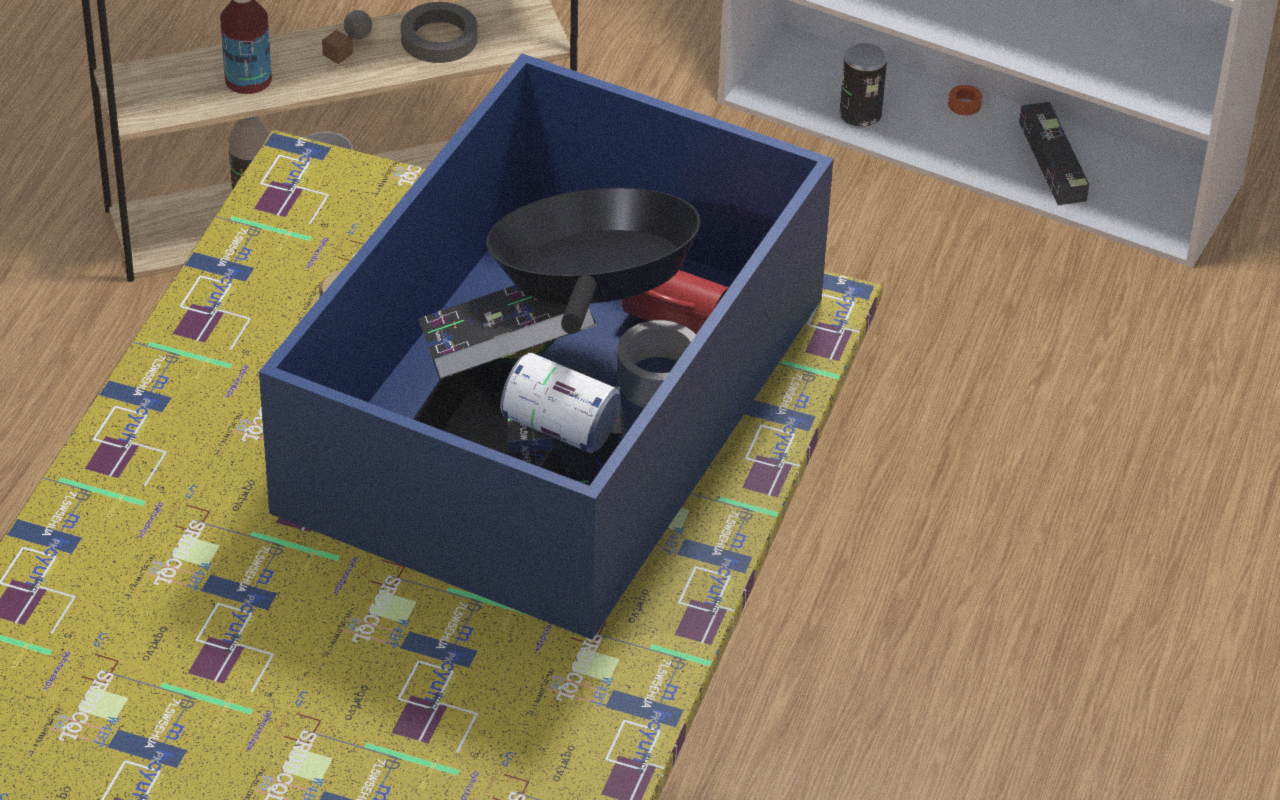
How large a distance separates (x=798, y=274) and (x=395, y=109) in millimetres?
1600

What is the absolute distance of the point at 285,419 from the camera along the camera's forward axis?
375.3cm

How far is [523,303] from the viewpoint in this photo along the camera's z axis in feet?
12.752

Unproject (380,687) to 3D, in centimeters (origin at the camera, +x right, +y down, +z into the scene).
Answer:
(-27.4, 30.3, 370.2)

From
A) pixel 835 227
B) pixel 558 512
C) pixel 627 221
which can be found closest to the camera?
pixel 558 512

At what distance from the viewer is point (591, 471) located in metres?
3.801

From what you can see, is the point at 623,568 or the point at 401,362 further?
the point at 401,362

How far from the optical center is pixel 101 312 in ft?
16.862

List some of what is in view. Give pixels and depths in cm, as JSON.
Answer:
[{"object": "can", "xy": [560, 402], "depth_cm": 370.1}, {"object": "pan", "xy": [594, 246], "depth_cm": 396.8}]

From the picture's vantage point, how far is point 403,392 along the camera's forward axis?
4010 mm

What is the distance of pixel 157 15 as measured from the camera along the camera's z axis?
562.9cm

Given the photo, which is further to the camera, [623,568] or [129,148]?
[129,148]

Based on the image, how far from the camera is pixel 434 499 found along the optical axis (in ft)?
12.218

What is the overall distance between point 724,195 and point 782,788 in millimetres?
875

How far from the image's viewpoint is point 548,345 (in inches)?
154.16

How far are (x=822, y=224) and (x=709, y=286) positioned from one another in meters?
0.148

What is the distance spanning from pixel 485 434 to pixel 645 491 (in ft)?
0.784

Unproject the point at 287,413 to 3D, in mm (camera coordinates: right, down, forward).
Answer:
(-376, 14, 3744)
